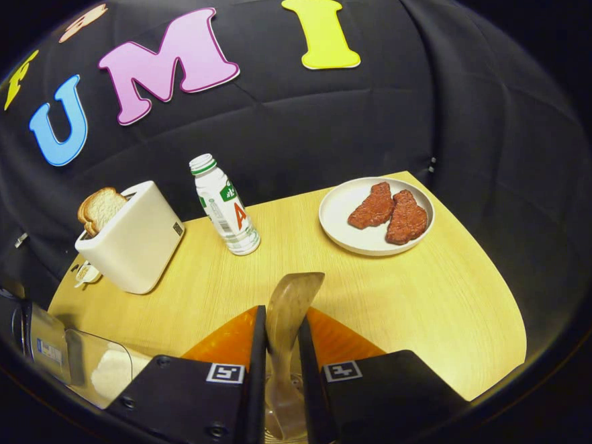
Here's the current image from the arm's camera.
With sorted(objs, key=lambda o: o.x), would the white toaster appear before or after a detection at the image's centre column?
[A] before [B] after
[A] before
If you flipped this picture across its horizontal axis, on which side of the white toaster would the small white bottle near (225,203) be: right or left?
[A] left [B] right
[B] right
